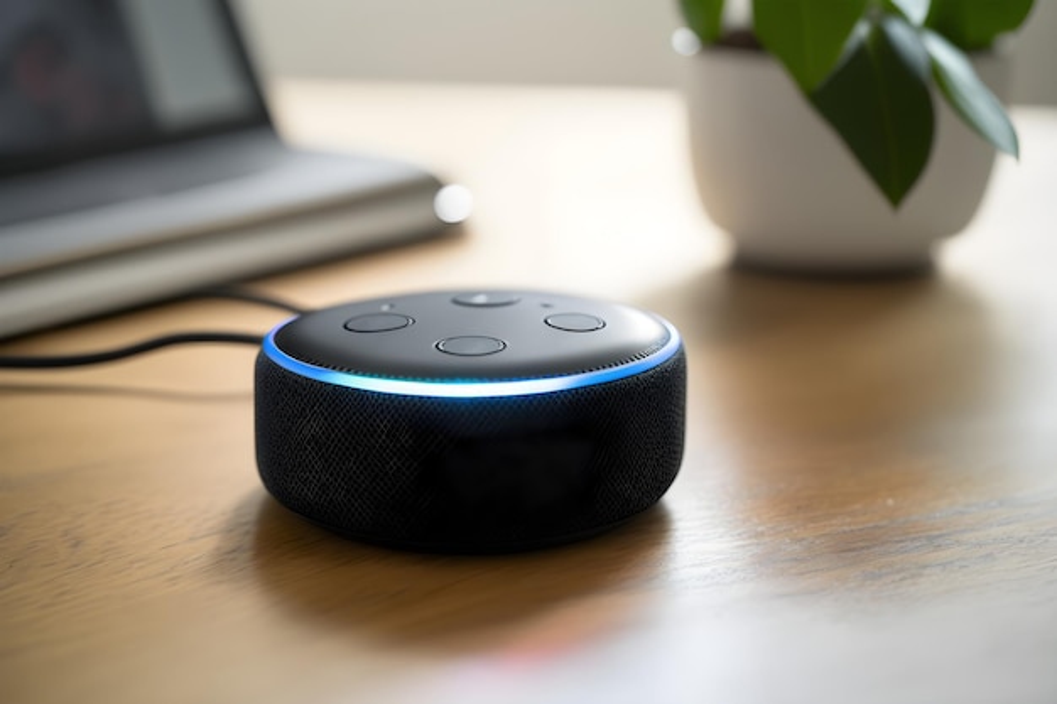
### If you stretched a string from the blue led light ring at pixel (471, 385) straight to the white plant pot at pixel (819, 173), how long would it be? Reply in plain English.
Straight-line distance, the blue led light ring at pixel (471, 385) to the white plant pot at pixel (819, 173): 29.2 centimeters.

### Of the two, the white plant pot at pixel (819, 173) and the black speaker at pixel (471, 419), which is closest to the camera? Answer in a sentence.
Between the white plant pot at pixel (819, 173) and the black speaker at pixel (471, 419), the lens is nearest to the black speaker.

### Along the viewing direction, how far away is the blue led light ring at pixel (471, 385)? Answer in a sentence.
From the lens, the blue led light ring at pixel (471, 385) is about 48.5 centimeters away.

